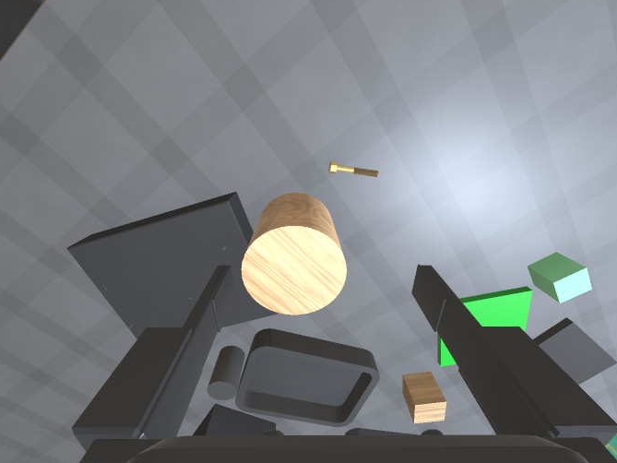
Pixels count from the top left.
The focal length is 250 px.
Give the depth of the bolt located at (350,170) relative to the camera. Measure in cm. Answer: 14.9 centimetres
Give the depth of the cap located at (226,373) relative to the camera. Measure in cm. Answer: 18.8 centimetres
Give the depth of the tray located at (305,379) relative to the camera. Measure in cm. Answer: 22.7 centimetres
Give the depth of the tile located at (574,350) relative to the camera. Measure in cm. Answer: 21.9 centimetres
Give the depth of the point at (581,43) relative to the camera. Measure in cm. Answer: 13.1 centimetres
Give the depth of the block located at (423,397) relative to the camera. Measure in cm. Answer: 21.3 centimetres
